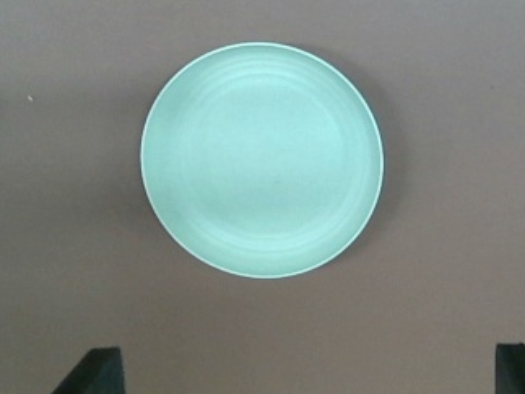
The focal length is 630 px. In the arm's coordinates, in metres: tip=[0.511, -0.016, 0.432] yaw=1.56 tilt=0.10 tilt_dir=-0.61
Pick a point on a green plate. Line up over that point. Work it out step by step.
Green plate: at (262, 160)
Going straight down, the gripper lands at: (360, 102)
Offset right in the image ≈ -0.094 m
Offset up in the image ≈ -0.057 m
Image right, in the arm's axes = (cos(yaw), sin(yaw)) = (cos(1.56), sin(1.56)) = (0.011, 1.000)
Image up, in the arm's axes = (-sin(yaw), cos(yaw)) = (-1.000, 0.011)
Move = offset right × image right + offset up × image up = -0.094 × (0.011, 1.000) + (-0.057) × (-1.000, 0.011) = (0.056, -0.095) m
Target = tip + move = (0.511, -0.016) + (0.056, -0.095) = (0.567, -0.111) m
Length of the move = √(0.056² + (-0.095)²) = 0.110 m
Already lined up (within 0.02 m)? 0.110 ≥ 0.02, so no
